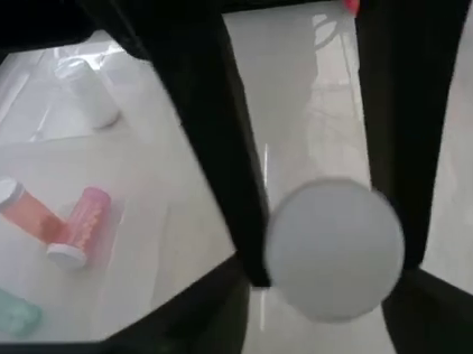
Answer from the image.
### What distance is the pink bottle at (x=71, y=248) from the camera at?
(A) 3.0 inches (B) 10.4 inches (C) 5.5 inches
(B) 10.4 inches

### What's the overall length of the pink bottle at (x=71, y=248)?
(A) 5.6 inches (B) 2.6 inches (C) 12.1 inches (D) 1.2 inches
(B) 2.6 inches

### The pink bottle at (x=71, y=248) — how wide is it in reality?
1.0 inches.

